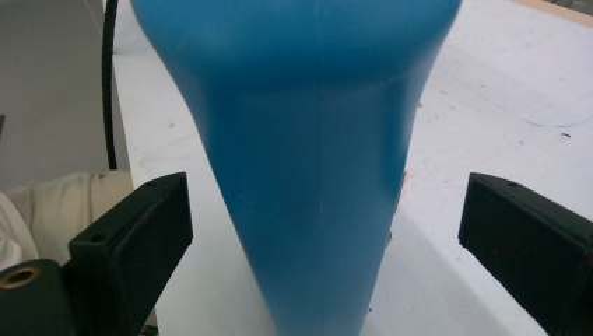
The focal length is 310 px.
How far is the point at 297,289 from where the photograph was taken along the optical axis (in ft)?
0.266

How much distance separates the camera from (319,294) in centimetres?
8.3

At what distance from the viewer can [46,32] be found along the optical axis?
2.071m

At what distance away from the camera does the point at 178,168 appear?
0.241m

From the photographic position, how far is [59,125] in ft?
4.478

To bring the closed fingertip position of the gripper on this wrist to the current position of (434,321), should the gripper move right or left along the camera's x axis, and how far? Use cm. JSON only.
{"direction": "right", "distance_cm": 6.2}

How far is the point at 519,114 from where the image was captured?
10.05 inches

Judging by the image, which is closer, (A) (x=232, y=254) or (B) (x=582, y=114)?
(A) (x=232, y=254)

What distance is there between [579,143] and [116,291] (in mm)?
305

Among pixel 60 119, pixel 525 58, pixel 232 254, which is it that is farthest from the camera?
pixel 60 119

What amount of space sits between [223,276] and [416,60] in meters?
0.173

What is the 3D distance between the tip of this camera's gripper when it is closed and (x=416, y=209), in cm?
11.5

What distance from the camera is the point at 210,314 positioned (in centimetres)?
16.7

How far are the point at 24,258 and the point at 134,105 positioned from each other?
189mm

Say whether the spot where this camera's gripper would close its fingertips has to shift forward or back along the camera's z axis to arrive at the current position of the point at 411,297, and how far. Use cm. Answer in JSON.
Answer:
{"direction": "forward", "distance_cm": 5.2}

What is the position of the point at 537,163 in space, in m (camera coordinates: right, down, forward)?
(0.176, -0.003, 0.219)

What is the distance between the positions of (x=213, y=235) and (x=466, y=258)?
15.6 centimetres

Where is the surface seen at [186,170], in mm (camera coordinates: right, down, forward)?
(-86, 2, 240)

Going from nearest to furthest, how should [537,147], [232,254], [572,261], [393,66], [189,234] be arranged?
[393,66] < [572,261] < [189,234] < [232,254] < [537,147]

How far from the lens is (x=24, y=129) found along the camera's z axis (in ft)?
4.449

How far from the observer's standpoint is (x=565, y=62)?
30.0cm

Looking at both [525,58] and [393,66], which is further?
[525,58]

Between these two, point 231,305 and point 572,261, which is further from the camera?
point 231,305

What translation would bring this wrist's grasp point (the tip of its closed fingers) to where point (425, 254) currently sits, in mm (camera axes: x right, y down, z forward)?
(68, 45, 68)

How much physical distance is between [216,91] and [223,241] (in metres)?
0.172

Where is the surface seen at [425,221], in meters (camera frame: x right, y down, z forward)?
(0.083, 0.035, 0.194)

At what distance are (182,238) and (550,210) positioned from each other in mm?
97
